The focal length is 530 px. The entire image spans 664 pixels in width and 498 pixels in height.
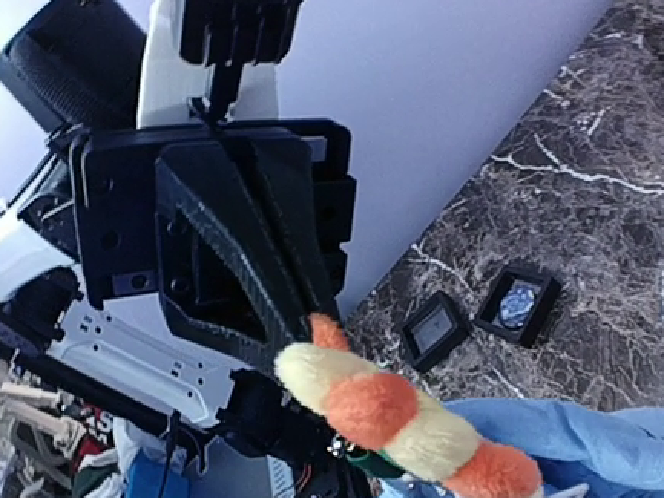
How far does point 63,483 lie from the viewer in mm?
2444

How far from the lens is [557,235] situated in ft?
1.665

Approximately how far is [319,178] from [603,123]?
467mm

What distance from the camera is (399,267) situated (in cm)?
70.4

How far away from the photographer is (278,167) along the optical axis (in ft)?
0.497

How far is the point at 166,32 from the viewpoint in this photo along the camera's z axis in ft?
0.514

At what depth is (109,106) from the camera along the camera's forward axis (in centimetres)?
20.9

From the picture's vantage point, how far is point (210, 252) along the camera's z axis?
160mm

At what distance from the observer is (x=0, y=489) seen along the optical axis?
8.859ft

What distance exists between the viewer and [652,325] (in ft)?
1.204

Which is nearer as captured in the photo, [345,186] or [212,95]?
[212,95]

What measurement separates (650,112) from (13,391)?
146.4cm

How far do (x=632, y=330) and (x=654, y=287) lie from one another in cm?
4.2

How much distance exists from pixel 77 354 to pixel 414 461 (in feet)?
1.525

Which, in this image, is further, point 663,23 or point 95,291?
point 663,23

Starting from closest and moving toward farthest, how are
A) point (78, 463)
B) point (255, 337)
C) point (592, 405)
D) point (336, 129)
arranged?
point (255, 337)
point (336, 129)
point (592, 405)
point (78, 463)

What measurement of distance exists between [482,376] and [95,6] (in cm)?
44.5

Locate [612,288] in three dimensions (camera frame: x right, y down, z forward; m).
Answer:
(0.248, 0.032, 0.419)

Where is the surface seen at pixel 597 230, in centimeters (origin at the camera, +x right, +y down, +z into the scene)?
(25.7, -2.0, 46.6)

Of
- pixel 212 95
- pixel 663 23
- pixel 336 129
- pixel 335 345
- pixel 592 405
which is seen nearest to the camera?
pixel 335 345

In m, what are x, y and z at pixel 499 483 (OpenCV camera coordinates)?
(0.030, 0.040, 0.082)

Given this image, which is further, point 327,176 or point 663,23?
point 663,23

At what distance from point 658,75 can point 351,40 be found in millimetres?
366
